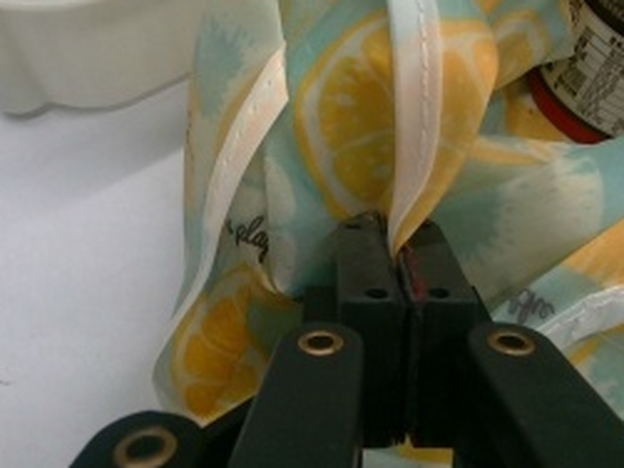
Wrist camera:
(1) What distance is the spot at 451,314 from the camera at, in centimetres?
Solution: Seen from the camera, the spot at 451,314 lies at a depth of 7.6 cm.
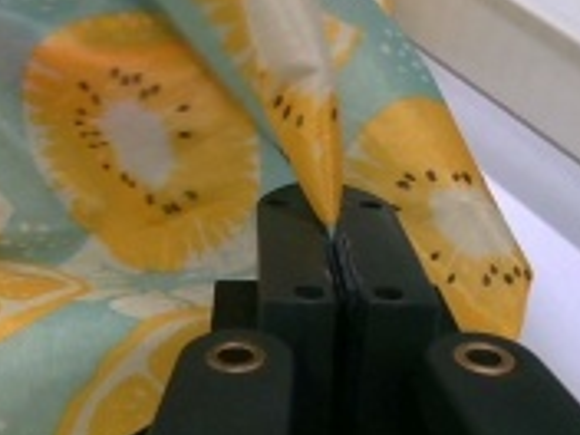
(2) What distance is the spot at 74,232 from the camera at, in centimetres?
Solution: Seen from the camera, the spot at 74,232 lies at a depth of 15.9 cm.
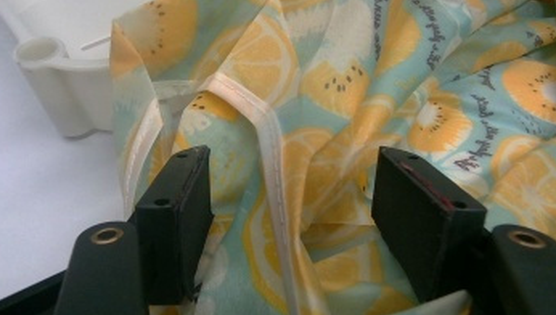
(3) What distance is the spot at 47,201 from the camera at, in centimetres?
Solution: Seen from the camera, the spot at 47,201 lies at a depth of 12.1 cm.
